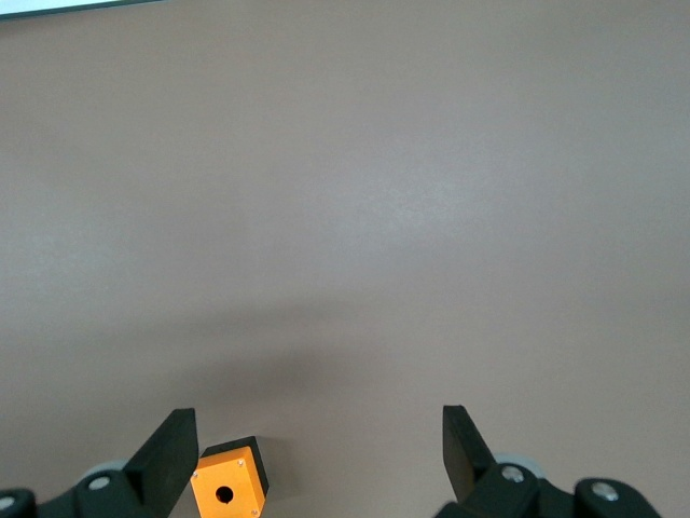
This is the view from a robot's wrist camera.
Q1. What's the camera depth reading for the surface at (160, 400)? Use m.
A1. 0.568 meters.

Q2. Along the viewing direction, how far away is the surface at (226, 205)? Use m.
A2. I'd say 0.559 meters.

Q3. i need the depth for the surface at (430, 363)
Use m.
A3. It's roughly 0.564 meters from the lens.

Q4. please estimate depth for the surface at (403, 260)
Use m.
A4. Its depth is about 0.560 meters.

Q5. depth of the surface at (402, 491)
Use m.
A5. Around 0.570 meters.

